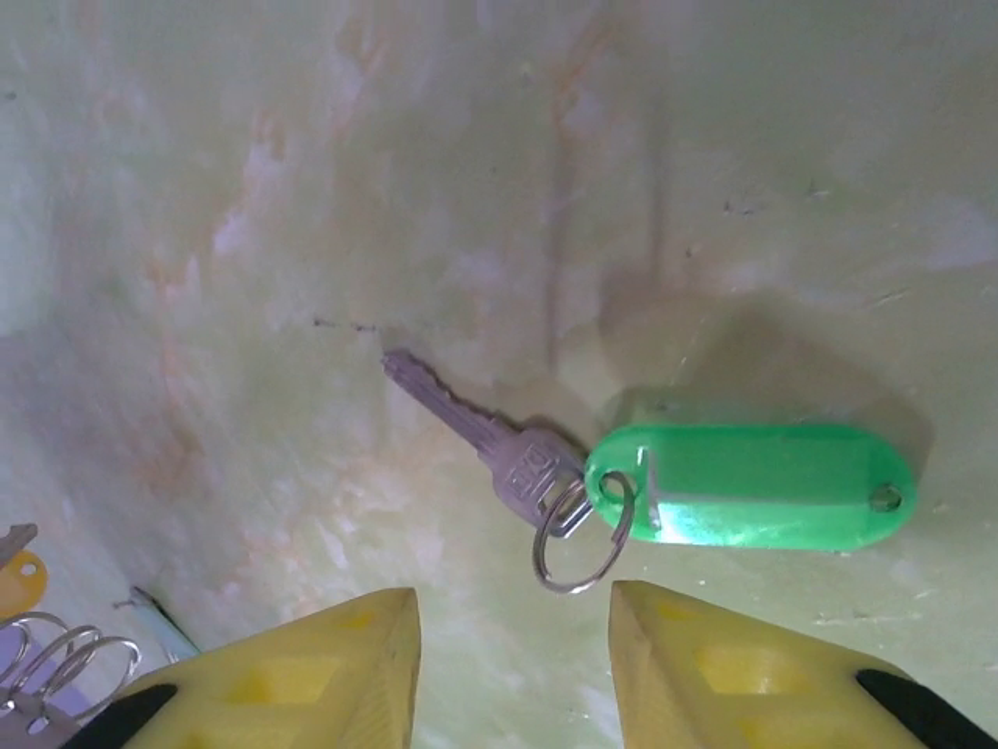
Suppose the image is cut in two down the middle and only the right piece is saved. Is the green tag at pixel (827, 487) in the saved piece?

yes

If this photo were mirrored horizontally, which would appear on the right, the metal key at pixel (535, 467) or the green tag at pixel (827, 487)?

the metal key

